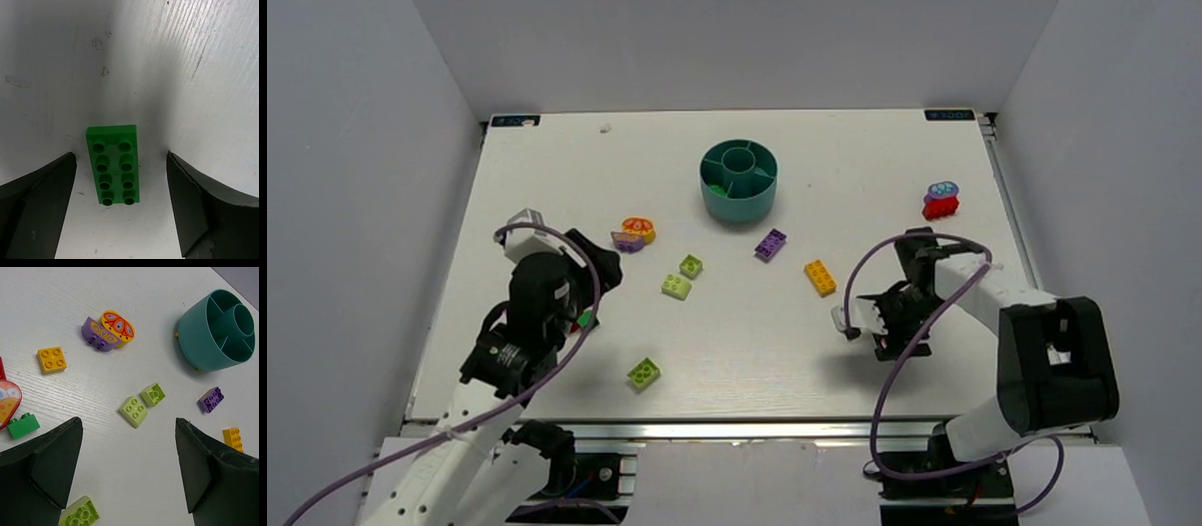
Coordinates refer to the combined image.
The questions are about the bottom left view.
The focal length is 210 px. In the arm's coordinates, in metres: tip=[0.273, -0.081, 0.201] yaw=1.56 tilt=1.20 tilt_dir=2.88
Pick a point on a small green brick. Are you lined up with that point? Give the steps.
Small green brick: at (23, 426)
Spot straight below the gripper: (61, 435)
Error right in the image ≈ -0.053 m
Error up in the image ≈ 0.007 m
Image right, in the arm's axes = (cos(yaw), sin(yaw)) = (cos(1.56), sin(1.56)) = (0.011, 1.000)
Image up, in the arm's axes = (-sin(yaw), cos(yaw)) = (-1.000, 0.011)
Move = error right × image right + error up × image up = -0.053 × (0.011, 1.000) + 0.007 × (-1.000, 0.011) = (-0.008, -0.053) m
Target = tip + move = (0.273, -0.081) + (-0.008, -0.053) = (0.265, -0.134) m
Distance to move = √((-0.008)² + (-0.053)²) = 0.054 m
Lined up (within 0.02 m)? 0.054 ≥ 0.02, so no
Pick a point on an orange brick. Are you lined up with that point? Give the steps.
Orange brick: at (52, 359)
Spot straight below the gripper: (61, 435)
Error right in the image ≈ -0.027 m
Error up in the image ≈ 0.104 m
Image right, in the arm's axes = (cos(yaw), sin(yaw)) = (cos(1.56), sin(1.56)) = (0.011, 1.000)
Image up, in the arm's axes = (-sin(yaw), cos(yaw)) = (-1.000, 0.011)
Move = error right × image right + error up × image up = -0.027 × (0.011, 1.000) + 0.104 × (-1.000, 0.011) = (-0.104, -0.026) m
Target = tip + move = (0.273, -0.081) + (-0.104, -0.026) = (0.169, -0.107) m
Distance to move = √((-0.104)² + (-0.026)²) = 0.107 m
Lined up (within 0.02 m)? 0.107 ≥ 0.02, so no
